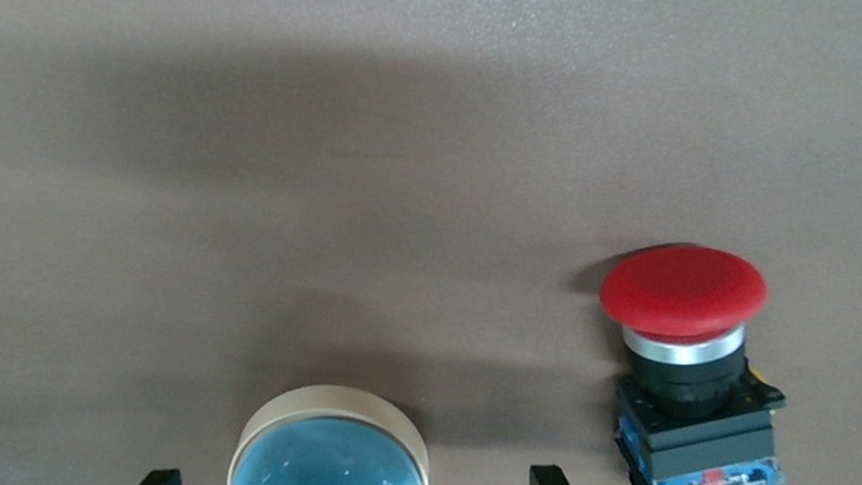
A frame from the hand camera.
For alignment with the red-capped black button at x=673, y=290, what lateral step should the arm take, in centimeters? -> 7.8 cm right
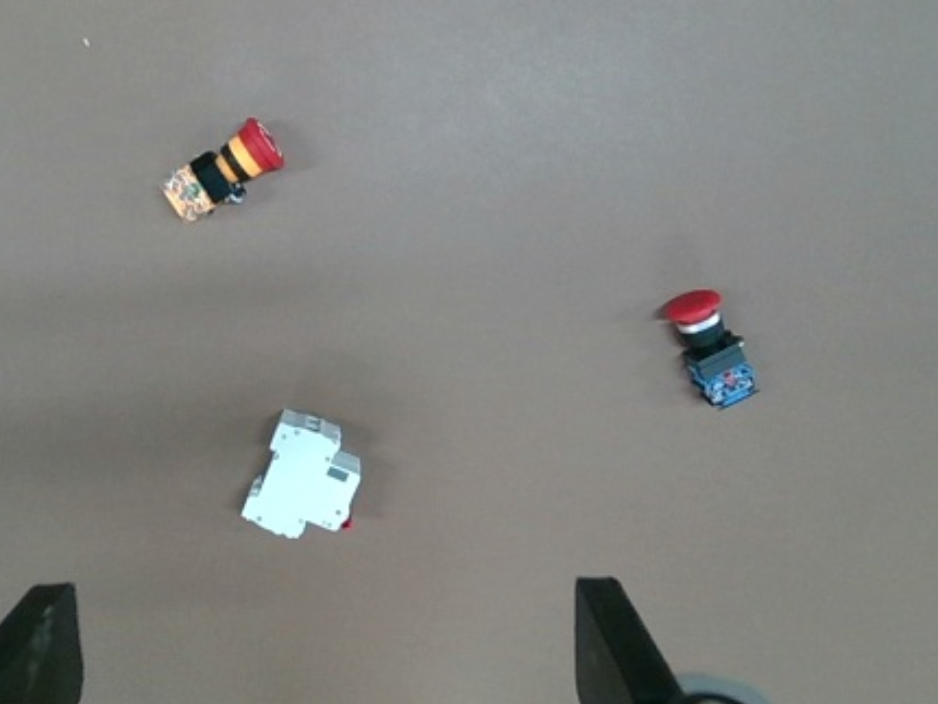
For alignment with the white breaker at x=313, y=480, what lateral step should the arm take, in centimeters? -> 3.3 cm left
